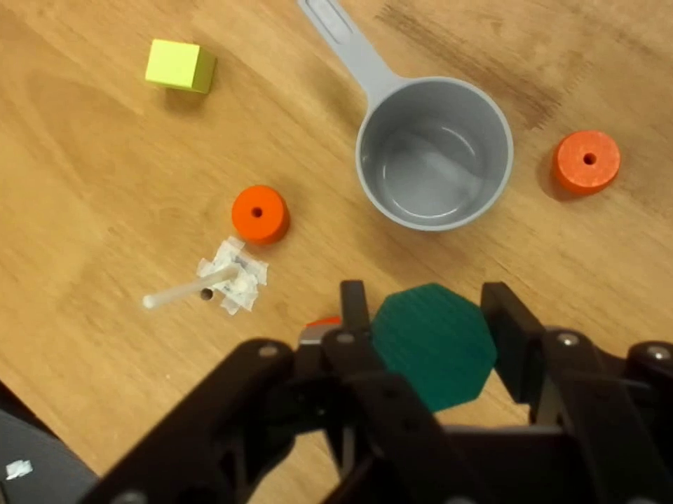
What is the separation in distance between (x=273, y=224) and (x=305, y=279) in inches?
1.77

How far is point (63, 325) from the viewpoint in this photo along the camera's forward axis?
37.3 centimetres

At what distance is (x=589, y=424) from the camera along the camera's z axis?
8.9cm

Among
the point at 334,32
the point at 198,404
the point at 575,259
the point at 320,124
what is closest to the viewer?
the point at 198,404

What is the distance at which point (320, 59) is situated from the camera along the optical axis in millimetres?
357

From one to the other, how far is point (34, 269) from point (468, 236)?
0.313 m

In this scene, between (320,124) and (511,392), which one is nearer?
(511,392)

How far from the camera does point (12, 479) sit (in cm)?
63.6

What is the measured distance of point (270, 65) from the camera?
0.362 m

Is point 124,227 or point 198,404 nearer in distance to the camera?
point 198,404

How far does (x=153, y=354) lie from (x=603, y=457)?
33.3cm

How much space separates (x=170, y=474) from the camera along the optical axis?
0.082 metres

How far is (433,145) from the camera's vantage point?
0.341m

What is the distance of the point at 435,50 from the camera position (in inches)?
13.66

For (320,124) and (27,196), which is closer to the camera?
(320,124)

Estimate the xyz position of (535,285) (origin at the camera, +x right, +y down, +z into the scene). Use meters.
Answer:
(0.127, 0.022, 0.330)

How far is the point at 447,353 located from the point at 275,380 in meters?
0.061

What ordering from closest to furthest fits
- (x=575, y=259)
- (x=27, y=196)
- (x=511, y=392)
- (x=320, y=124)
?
(x=511, y=392) < (x=575, y=259) < (x=320, y=124) < (x=27, y=196)

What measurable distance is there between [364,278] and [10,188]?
0.275 metres

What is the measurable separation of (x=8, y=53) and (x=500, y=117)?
0.366 metres

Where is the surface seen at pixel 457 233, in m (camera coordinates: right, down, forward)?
(0.079, -0.012, 0.339)

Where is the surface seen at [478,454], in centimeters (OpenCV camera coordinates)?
(2.5, 3.5, 9.0)

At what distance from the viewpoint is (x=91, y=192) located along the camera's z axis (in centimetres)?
37.5
